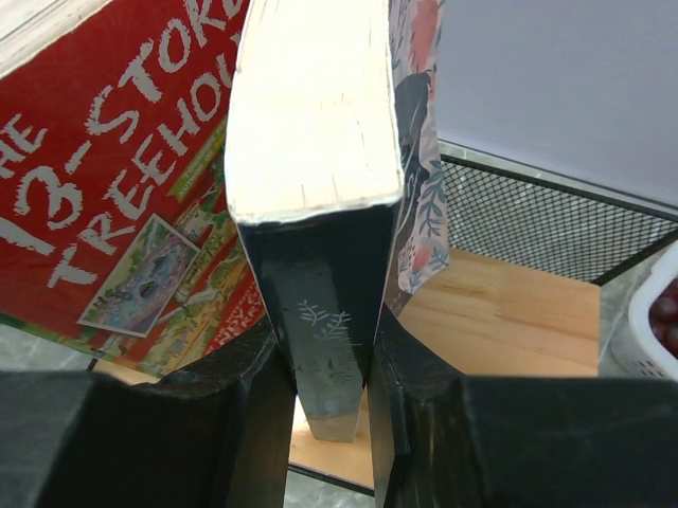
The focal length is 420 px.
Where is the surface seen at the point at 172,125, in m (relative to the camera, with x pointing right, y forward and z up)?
(-0.045, 0.107, 0.033)

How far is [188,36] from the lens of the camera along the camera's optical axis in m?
0.097

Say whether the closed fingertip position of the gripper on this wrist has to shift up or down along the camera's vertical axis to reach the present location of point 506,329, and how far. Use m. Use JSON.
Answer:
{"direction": "down", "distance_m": 0.029}

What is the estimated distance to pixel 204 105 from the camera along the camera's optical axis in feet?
0.369

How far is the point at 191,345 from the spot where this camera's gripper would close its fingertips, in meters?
0.075

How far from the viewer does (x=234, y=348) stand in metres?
0.092

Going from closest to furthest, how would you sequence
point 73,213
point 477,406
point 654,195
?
1. point 477,406
2. point 73,213
3. point 654,195

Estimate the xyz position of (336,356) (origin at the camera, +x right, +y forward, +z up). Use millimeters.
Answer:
(-3, 100, -25)

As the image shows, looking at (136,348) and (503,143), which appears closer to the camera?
(136,348)

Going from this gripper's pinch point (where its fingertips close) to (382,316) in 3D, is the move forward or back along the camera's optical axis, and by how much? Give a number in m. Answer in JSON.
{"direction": "back", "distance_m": 0.034}

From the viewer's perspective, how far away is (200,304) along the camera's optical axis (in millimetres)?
170

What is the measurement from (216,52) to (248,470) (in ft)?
0.318

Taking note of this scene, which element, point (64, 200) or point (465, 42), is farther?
point (465, 42)

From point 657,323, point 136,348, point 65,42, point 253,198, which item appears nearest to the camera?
point 253,198

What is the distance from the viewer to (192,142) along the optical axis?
0.116 meters

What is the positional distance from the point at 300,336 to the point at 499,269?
21.1cm

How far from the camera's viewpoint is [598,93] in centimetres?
40.3

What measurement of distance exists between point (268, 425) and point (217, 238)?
87 mm

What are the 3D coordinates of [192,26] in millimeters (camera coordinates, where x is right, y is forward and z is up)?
(-36, 96, 53)

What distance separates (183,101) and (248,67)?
0.166 feet

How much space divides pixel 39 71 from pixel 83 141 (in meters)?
0.016

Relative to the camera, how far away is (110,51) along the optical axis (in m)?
0.083

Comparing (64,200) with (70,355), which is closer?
(64,200)

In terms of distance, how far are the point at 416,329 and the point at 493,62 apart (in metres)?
0.305

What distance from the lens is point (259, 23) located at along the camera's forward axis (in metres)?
0.068

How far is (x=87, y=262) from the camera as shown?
0.354 feet

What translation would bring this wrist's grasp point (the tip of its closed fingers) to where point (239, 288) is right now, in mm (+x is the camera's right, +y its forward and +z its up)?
(-44, 42, 2)
